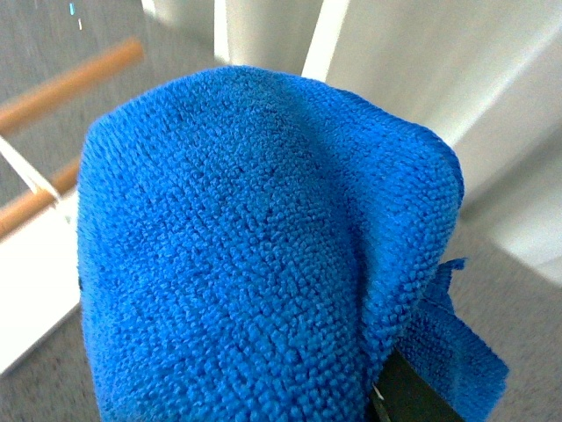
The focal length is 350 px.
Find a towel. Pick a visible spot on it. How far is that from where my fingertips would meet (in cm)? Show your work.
Where the fingertips would meet: at (308, 294), depth ≈ 10.0 cm
Towel: at (268, 217), depth ≈ 6.8 cm
Ahead = object depth - fingertip depth = 6.8 - 10.0 = -3.2 cm
Right of the fingertips ≈ -1.0 cm
Down from the fingertips ≈ -2.2 cm
Distance = sqrt(ahead^2 + right^2 + down^2) = sqrt((-3.2)^2 + (-1.0)^2 + (-2.2)^2) = 4.0 cm
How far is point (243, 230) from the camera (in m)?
0.067
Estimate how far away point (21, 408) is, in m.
0.253
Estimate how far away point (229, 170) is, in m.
0.073
